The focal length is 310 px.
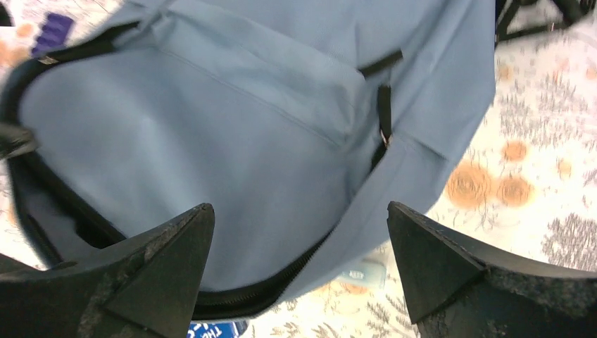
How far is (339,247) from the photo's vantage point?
19.2cm

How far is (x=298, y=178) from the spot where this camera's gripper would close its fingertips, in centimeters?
8.9

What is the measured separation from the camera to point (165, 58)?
0.299m

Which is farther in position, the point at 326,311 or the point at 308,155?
the point at 326,311

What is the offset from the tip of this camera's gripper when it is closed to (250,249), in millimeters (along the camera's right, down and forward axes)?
(-33, 32, 50)

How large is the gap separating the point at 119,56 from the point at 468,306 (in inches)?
12.69

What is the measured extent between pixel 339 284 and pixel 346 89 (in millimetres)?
187

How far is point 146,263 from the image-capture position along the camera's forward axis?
0.285 ft

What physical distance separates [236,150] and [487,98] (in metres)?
0.205

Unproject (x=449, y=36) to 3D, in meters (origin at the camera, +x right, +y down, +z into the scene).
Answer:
(0.124, -0.113, 0.252)

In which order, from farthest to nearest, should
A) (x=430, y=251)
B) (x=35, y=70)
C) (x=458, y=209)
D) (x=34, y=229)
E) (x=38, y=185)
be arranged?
(x=458, y=209) → (x=35, y=70) → (x=38, y=185) → (x=34, y=229) → (x=430, y=251)

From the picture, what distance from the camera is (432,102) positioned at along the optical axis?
0.792 feet

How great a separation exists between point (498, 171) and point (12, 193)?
15.27 inches

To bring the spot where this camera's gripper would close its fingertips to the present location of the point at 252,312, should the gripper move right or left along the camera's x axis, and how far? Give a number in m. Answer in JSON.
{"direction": "left", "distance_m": 0.027}

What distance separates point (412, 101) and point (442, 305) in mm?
183

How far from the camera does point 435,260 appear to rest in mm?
97

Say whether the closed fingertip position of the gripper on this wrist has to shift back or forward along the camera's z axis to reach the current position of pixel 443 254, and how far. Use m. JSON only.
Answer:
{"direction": "back", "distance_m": 0.058}

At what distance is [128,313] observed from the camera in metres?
0.078

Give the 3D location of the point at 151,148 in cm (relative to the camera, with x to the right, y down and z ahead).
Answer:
(-11.7, -1.8, 23.6)

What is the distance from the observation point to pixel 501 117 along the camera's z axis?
0.984ft

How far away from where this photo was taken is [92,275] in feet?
0.214

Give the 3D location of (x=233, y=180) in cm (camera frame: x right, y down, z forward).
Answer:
(-5.3, 0.6, 23.6)

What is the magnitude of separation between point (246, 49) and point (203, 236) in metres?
0.182

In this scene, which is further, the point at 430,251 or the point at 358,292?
the point at 358,292

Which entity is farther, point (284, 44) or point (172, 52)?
point (172, 52)

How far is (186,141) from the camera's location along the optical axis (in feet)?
0.800

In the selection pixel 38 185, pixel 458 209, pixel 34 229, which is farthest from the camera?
pixel 458 209
